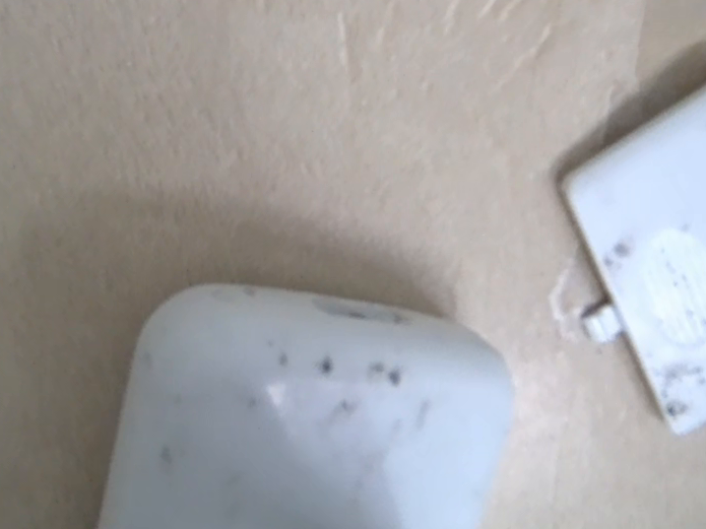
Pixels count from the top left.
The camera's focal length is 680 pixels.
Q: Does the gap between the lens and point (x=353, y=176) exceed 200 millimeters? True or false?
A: False.
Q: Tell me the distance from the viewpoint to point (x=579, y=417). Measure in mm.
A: Approximately 124 millimeters.
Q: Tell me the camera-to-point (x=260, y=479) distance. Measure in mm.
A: Approximately 81 millimeters.
